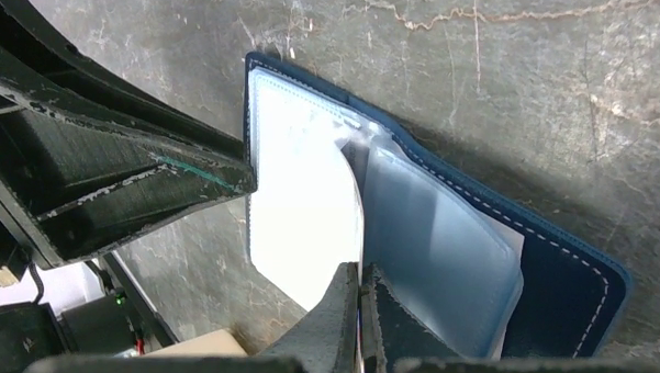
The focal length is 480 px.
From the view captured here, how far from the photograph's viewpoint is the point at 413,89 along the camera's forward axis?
0.137m

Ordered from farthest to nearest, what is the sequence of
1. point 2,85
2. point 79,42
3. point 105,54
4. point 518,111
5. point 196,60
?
point 79,42 > point 105,54 > point 196,60 > point 2,85 > point 518,111

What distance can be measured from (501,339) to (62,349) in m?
0.454

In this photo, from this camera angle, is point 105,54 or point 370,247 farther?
point 105,54

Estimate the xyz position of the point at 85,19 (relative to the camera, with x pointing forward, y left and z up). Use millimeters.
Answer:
(371, 179, 123)

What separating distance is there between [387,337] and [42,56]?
0.548 ft

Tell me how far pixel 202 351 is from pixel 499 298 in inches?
8.43

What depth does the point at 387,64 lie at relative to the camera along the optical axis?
0.467 feet

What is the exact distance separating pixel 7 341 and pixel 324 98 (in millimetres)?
415

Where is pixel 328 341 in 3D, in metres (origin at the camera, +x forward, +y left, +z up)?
(0.084, 0.000, -0.028)

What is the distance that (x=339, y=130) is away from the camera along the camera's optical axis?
162 mm

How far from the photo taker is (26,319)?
0.442 metres

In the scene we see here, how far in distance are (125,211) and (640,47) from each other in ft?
0.592

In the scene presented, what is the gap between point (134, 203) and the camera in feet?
0.637

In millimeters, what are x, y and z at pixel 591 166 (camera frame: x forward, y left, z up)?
(101, -58, 5)

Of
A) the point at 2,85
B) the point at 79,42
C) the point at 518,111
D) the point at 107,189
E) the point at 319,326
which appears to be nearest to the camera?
the point at 319,326

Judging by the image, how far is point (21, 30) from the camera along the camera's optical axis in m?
0.178

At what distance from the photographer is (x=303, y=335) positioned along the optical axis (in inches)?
3.47

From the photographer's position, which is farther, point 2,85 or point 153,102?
point 153,102

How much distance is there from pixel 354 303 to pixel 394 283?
0.051 meters

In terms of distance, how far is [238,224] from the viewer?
25.6 cm

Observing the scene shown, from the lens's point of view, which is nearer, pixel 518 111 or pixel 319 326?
pixel 319 326

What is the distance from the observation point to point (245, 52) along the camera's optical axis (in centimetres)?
20.5
